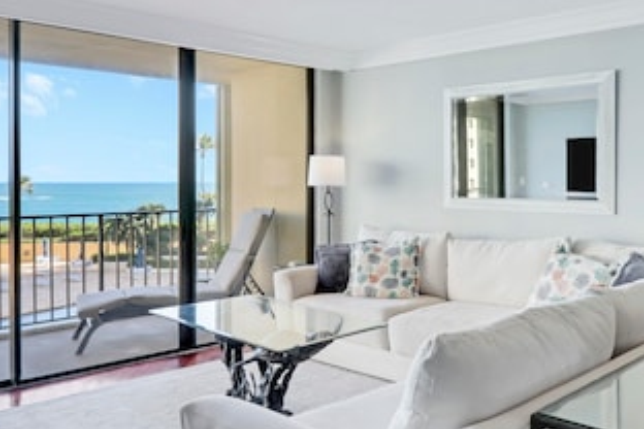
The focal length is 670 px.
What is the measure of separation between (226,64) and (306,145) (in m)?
1.00

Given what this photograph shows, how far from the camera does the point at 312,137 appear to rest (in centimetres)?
581

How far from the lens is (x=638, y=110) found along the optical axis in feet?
13.0

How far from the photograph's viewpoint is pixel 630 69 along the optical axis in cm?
398

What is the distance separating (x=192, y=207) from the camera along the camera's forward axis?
16.2ft

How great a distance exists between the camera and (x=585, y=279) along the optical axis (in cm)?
357

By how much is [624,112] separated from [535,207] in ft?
2.83

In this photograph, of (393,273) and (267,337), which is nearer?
(267,337)

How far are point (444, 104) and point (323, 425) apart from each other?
334cm

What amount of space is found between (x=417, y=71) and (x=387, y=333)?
2168 mm

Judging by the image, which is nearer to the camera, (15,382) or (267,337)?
(267,337)

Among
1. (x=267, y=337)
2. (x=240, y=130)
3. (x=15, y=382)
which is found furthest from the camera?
(x=240, y=130)

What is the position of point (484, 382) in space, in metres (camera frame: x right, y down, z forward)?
(0.37, 0.38, 1.52)

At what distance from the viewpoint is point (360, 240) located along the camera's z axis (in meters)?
4.94

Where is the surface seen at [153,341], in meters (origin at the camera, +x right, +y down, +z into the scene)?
(-1.19, 0.90, 4.93)

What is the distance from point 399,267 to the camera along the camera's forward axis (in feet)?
14.9

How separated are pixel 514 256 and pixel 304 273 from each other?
4.78ft

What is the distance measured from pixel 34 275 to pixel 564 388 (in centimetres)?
395

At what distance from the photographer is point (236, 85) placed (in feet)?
17.8

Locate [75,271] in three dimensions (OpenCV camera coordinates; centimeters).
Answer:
(-178, 41, 503)

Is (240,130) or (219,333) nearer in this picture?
(219,333)

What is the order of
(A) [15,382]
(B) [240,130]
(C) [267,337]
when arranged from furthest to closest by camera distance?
1. (B) [240,130]
2. (A) [15,382]
3. (C) [267,337]

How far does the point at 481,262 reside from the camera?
14.4ft
